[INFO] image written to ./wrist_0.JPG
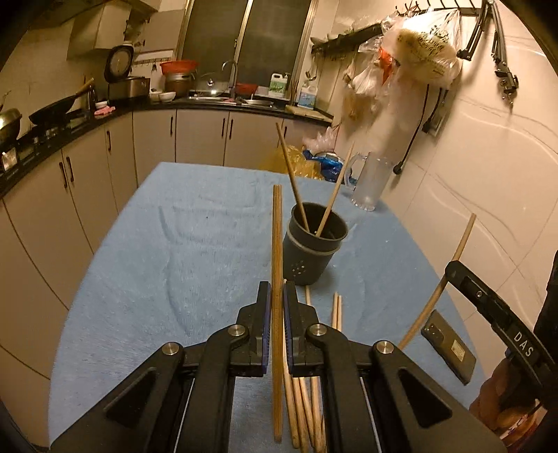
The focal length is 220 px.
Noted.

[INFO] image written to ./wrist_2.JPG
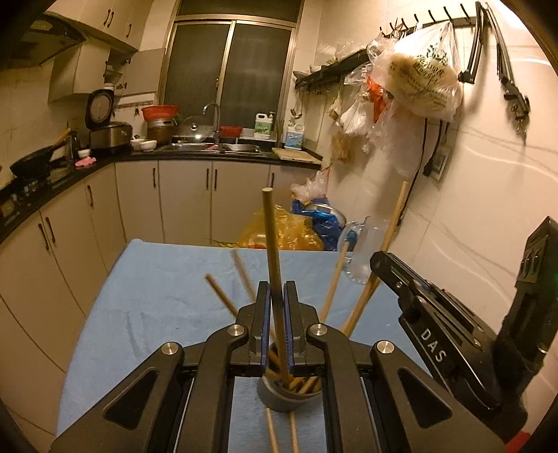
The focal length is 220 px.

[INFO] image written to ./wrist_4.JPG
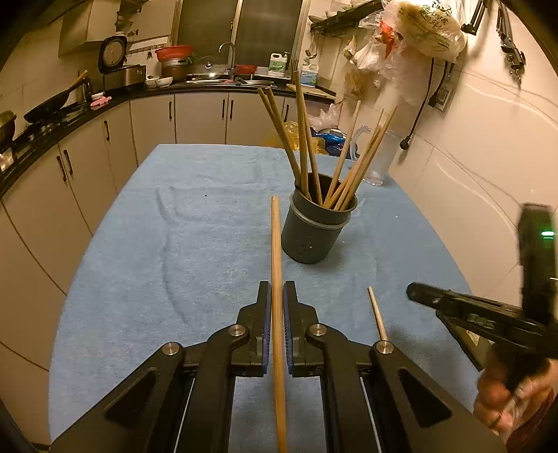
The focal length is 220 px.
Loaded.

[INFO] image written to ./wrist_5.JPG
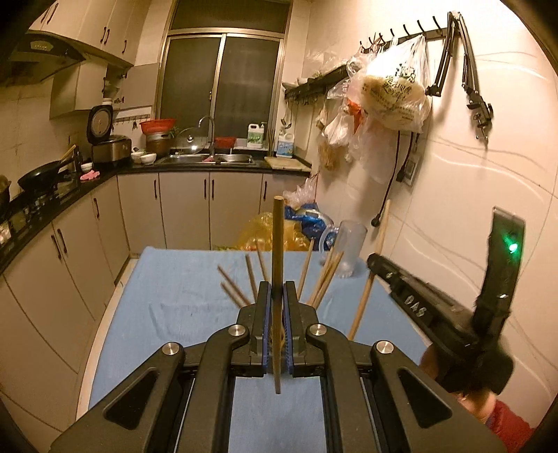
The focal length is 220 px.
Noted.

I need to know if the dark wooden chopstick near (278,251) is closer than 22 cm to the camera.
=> Yes
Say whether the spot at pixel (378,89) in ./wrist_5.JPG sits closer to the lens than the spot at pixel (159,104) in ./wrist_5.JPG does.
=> Yes
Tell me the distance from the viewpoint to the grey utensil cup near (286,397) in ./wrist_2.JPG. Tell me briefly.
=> The depth is 18.1 cm.
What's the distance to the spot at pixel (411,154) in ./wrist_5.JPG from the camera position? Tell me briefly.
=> 59.1 cm.
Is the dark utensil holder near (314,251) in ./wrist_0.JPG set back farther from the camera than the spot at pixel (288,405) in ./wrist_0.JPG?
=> Yes
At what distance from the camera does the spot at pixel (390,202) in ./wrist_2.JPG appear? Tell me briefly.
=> Approximately 73.3 cm.
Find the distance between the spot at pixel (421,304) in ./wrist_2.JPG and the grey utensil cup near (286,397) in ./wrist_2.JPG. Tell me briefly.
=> They're about 18.4 cm apart.
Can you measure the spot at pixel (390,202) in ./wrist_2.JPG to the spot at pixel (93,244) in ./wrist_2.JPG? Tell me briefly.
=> Looks like 155.6 cm.
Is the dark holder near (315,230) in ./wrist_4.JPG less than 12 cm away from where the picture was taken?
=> No
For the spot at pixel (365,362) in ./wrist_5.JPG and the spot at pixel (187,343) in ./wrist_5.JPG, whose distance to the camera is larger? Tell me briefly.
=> It's the spot at pixel (187,343) in ./wrist_5.JPG.
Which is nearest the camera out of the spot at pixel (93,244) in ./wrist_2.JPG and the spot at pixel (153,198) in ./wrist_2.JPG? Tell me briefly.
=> It's the spot at pixel (93,244) in ./wrist_2.JPG.
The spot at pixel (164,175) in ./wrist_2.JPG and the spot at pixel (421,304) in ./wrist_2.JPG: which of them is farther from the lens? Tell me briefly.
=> The spot at pixel (164,175) in ./wrist_2.JPG sits farther back.
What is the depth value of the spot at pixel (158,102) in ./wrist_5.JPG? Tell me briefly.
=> It's 149.2 cm away.
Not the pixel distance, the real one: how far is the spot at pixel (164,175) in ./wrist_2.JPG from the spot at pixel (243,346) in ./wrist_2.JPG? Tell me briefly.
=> Close to 143.5 cm.
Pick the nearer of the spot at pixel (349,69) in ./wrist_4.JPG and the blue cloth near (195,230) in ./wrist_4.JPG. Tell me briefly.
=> The blue cloth near (195,230) in ./wrist_4.JPG is nearer the lens.
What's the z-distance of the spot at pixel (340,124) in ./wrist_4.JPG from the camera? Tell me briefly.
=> Depth: 119.9 cm.
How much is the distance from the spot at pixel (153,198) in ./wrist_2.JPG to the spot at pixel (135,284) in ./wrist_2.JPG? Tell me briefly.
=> It's about 114.3 cm.
